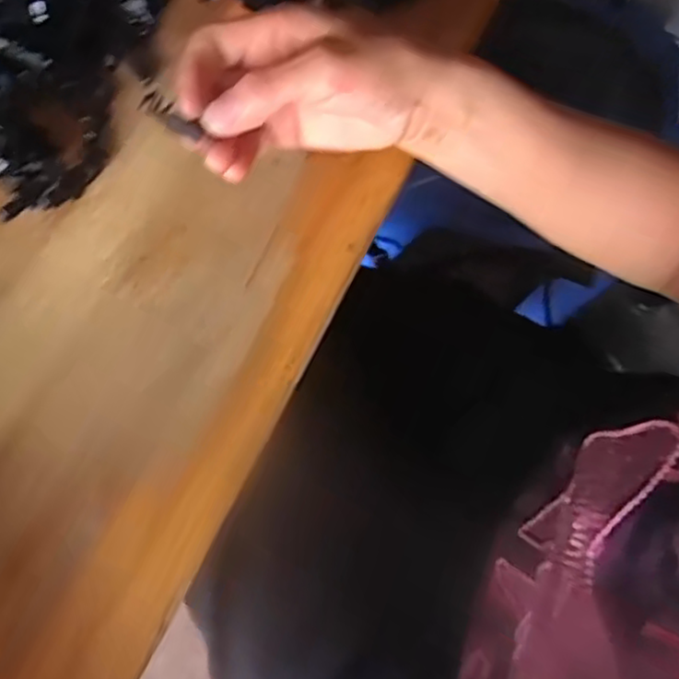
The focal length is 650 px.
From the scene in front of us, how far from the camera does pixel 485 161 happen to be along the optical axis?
323mm

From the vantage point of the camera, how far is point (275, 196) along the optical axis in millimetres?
336

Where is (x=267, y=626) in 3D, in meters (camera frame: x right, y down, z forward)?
(-0.042, 0.146, 0.384)

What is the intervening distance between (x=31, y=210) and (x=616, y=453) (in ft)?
0.92

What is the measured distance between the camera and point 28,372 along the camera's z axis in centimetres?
29.5

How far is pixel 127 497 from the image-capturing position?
0.970ft

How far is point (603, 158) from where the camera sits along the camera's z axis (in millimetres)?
338

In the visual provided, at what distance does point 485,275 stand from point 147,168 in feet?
1.96

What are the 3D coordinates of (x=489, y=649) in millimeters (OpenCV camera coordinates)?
(62, 131, 340)

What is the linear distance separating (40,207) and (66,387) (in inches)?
3.63

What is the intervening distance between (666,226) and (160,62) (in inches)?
11.14

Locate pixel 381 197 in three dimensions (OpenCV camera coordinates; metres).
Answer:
(0.021, -0.078, 0.345)

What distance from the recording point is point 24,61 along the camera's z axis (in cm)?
30.0

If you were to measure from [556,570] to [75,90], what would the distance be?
1.022 ft

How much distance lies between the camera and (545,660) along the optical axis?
0.27 m

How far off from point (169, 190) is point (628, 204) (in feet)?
0.77

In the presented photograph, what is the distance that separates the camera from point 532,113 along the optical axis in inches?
12.41

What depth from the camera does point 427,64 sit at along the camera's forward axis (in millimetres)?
276
